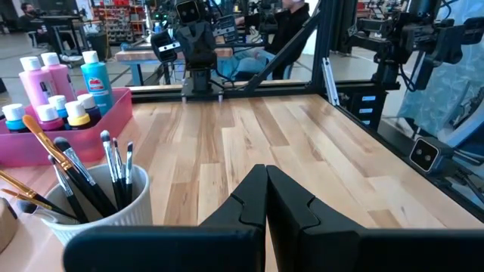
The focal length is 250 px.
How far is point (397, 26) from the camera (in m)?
0.70
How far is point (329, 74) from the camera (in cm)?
72.4
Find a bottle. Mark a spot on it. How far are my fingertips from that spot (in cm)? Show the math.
Where the fingertips would meet: at (266, 180), depth ≈ 11.0 cm
Bottle: at (94, 71), depth ≈ 54.3 cm
Ahead = object depth - fingertip depth = 54.3 - 11.0 = 43.3 cm
Right of the fingertips ≈ -34.3 cm
Down from the fingertips ≈ -16.8 cm
Distance = sqrt(ahead^2 + right^2 + down^2) = sqrt(43.3^2 + (-34.3)^2 + (-16.8)^2) = 57.7 cm
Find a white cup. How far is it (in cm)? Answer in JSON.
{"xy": [133, 215], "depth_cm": 20.2}
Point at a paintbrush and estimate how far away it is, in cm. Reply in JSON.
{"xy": [104, 206], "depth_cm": 23.5}
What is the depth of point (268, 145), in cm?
49.6
